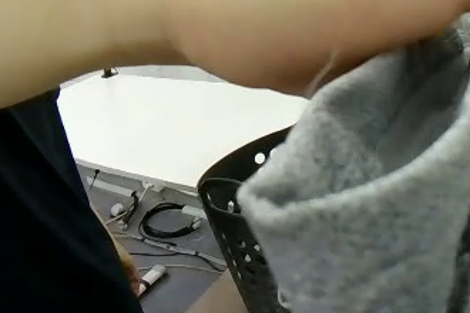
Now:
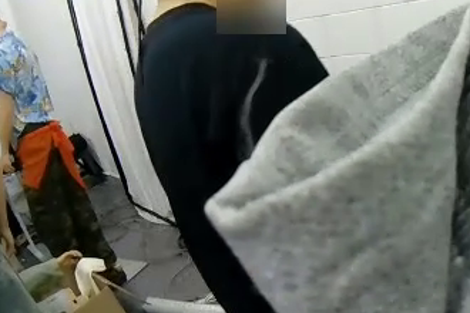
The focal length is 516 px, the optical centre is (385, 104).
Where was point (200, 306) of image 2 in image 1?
hidden
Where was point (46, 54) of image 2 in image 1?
out of view
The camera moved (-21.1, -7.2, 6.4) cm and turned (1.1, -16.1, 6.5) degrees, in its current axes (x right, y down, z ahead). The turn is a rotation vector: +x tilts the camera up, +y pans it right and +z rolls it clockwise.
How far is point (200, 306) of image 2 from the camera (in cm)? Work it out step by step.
Match in image 1: hidden, so can't triangulate
Depth ~ 217.4 cm
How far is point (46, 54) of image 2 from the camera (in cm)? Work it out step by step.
Match in image 1: out of view, so can't triangulate
Depth ~ 391.3 cm
